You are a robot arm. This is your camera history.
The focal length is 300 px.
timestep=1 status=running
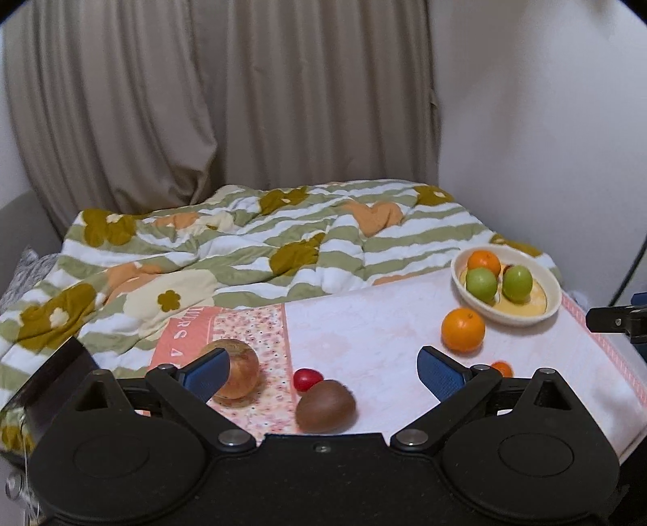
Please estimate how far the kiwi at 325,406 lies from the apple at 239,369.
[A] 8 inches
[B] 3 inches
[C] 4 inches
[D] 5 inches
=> [C]
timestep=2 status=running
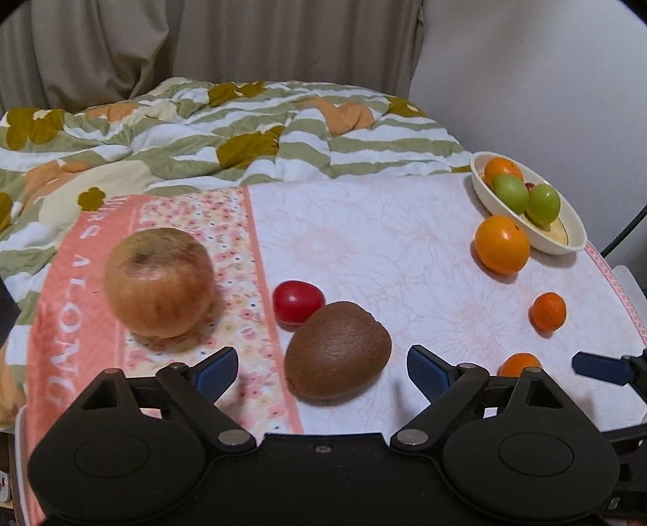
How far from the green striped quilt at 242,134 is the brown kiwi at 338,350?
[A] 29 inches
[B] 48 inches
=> [A]
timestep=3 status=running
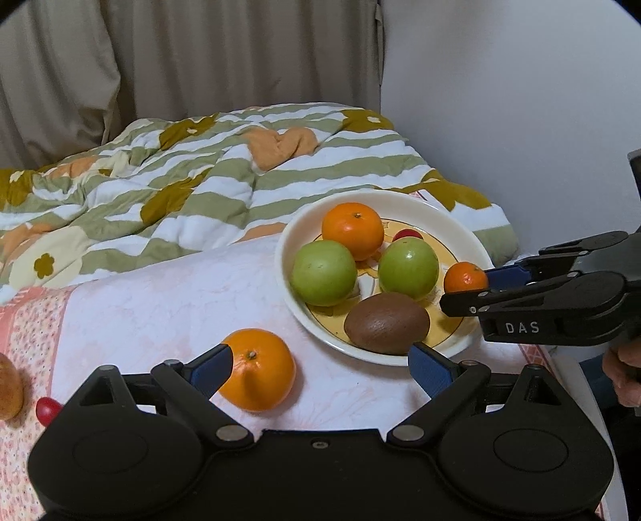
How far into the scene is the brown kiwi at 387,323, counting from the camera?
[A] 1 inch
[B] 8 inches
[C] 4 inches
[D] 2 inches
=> [B]
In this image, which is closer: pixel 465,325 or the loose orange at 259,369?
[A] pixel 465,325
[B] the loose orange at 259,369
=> [B]
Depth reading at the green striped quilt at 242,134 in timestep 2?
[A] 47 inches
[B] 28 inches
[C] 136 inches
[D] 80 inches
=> [B]
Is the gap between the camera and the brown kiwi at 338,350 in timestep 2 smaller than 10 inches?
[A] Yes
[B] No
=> [A]
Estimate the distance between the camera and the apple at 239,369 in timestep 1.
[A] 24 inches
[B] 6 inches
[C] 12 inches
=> [C]
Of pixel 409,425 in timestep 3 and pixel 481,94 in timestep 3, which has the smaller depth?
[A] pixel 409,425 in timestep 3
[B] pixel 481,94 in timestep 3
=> [A]
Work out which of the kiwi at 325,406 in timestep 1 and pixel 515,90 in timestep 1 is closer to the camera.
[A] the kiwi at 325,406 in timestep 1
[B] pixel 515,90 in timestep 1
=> [A]
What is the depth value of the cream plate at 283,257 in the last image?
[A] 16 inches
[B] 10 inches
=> [B]
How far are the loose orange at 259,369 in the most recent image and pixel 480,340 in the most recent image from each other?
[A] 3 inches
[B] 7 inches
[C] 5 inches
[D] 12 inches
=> [B]
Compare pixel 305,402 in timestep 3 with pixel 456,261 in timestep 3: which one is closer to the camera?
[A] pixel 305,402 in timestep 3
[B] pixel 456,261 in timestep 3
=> [A]
